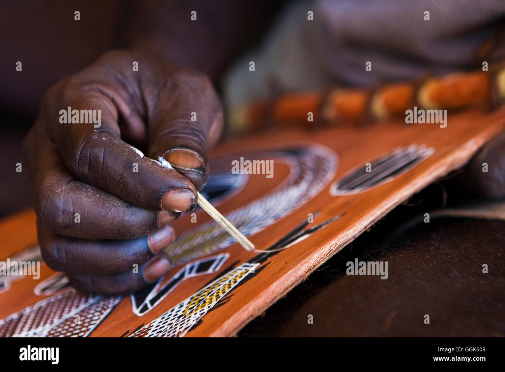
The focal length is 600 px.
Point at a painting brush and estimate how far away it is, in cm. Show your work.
Position in the image: (216, 215)
Edge pixels: (158, 157), (254, 250)
Size in pixels = √((254 - 158)² + (250 - 157)²) = 134 px
Actual size ≈ 5.4 cm
Depth = focal length · actual size / size in pixels = 600 · 5.4 / 134 = 24.2 cm
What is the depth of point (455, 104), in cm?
34.6
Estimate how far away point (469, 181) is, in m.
0.27
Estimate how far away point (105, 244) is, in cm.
24.4
